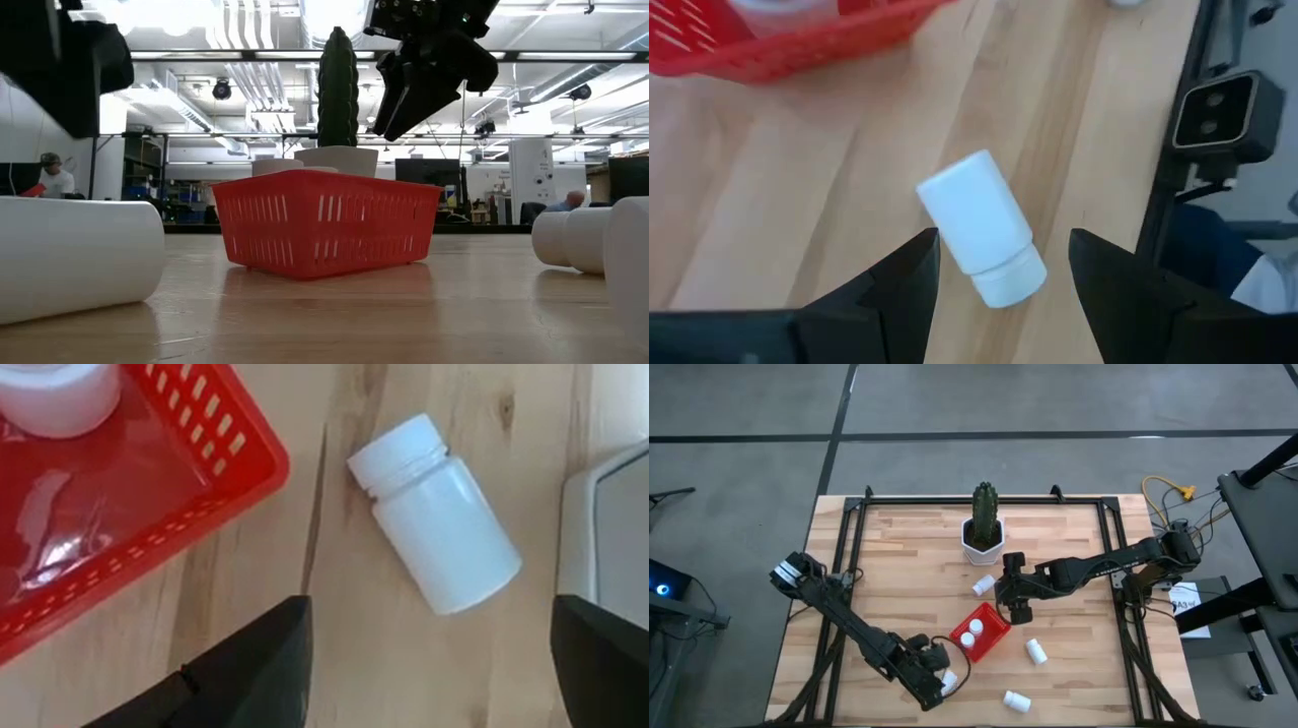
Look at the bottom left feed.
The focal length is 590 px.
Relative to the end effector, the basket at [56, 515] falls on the left.
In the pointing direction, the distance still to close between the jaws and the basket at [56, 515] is 3.5 inches.
